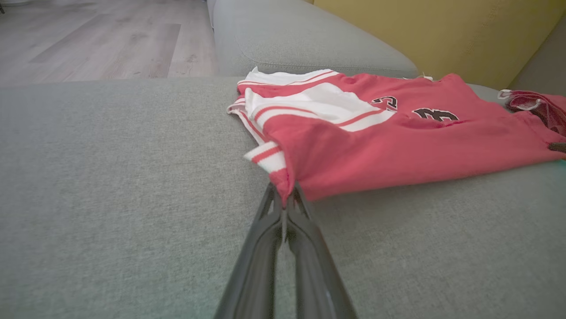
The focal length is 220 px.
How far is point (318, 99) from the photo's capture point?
0.710 ft

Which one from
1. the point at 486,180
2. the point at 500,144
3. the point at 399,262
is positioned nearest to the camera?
the point at 399,262

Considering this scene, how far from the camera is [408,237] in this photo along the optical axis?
0.147 metres

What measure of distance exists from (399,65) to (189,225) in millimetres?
681

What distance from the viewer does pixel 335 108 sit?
20.3 centimetres

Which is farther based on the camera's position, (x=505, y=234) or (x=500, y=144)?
(x=500, y=144)

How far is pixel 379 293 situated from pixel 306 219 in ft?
0.272

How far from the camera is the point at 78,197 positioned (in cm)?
13.7

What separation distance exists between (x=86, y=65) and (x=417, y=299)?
1.563 meters

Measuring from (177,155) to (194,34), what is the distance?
1.856 metres

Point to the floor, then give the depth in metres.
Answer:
(88, 40), 1.310 metres

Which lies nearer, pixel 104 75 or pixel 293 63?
pixel 293 63

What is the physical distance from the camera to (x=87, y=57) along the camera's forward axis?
1.129 m

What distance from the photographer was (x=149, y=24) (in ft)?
5.551

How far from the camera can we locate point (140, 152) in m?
0.171

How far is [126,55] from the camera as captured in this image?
1206mm

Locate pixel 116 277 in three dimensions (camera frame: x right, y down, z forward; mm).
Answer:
(-87, 57, 109)

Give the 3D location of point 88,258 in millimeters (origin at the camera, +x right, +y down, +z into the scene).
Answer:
(-106, 49, 113)
